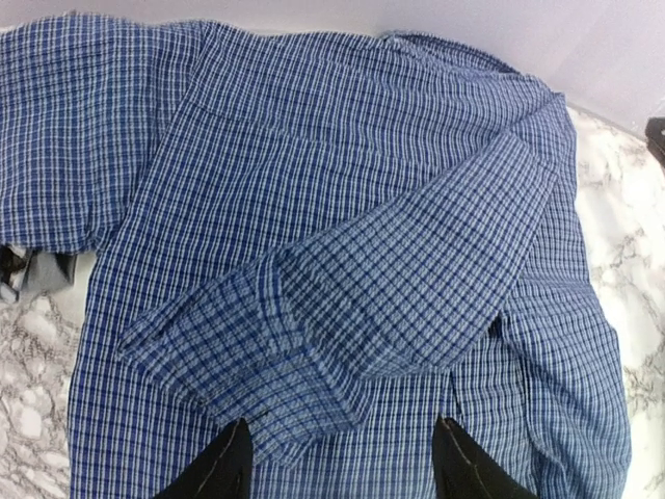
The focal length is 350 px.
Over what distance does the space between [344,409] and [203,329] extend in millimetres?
83

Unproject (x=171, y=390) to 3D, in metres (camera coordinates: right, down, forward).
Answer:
(-0.084, 0.067, 0.153)

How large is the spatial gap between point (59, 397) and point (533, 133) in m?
0.44

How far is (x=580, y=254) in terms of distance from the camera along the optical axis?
0.909 ft

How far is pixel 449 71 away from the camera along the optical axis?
0.32 metres

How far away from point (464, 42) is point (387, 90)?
15.4 centimetres

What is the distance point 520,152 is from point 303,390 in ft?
0.84

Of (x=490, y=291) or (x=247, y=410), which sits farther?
(x=490, y=291)

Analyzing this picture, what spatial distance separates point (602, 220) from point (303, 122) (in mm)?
338

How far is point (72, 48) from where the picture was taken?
15.3 cm

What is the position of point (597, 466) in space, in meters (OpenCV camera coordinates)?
(0.206, 0.167, 0.191)

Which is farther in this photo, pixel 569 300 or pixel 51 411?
pixel 569 300

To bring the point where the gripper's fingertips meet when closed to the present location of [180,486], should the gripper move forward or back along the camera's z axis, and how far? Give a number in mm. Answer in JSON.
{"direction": "back", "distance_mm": 35}

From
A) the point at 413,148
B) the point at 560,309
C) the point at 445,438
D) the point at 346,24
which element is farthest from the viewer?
the point at 346,24

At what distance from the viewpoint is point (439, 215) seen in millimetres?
241

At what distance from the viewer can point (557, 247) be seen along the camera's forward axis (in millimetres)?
269

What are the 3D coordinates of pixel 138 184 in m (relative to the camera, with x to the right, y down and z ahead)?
(-0.130, -0.047, 0.199)

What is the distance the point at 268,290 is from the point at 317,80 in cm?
18.5

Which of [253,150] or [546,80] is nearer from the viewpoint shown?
[253,150]

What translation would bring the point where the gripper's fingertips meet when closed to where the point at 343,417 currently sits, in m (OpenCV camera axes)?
(0.001, 0.031, 0.078)

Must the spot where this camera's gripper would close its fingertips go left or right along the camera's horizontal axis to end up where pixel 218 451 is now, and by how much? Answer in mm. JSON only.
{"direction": "left", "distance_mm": 30}

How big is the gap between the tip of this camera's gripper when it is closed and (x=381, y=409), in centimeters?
12.2

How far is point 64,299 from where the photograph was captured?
0.602 ft

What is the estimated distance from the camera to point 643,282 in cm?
31.3

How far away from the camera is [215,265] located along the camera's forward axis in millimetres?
208

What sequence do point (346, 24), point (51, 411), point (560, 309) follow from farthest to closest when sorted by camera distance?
point (346, 24) → point (560, 309) → point (51, 411)

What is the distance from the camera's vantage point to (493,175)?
252 mm
